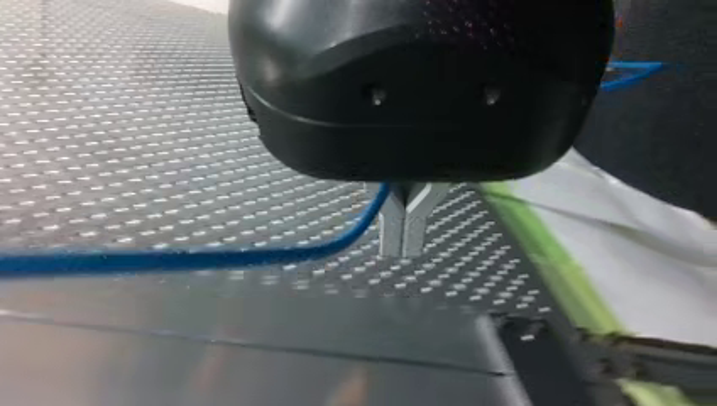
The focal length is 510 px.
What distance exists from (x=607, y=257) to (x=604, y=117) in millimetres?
480

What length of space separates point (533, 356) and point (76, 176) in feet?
1.061

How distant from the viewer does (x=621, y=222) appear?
638 mm

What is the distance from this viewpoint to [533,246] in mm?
483

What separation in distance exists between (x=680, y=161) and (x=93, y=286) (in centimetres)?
83.6

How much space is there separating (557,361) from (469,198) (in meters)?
0.222

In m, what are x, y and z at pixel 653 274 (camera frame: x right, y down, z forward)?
(0.294, 0.057, 0.525)

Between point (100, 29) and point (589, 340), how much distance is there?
612mm

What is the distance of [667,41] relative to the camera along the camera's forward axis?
31.51 inches

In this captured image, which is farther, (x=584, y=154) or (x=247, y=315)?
(x=584, y=154)

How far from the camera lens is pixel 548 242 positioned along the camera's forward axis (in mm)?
498

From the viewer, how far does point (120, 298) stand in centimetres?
26.7

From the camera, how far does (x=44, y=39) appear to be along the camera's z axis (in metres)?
0.527

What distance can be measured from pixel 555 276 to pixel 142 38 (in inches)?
21.35

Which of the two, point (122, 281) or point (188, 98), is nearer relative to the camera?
point (122, 281)

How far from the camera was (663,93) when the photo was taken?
31.90 inches

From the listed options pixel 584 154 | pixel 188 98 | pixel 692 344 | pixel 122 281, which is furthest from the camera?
pixel 584 154

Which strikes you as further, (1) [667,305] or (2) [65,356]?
(1) [667,305]

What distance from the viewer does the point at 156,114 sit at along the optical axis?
0.463m

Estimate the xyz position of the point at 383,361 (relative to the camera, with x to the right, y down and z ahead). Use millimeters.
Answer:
(11, 80, 291)

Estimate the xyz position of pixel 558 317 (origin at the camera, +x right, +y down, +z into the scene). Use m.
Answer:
(0.147, 0.074, 0.390)

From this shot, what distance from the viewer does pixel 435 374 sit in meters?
0.295

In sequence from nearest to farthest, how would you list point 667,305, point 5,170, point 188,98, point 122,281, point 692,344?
point 122,281
point 5,170
point 692,344
point 667,305
point 188,98
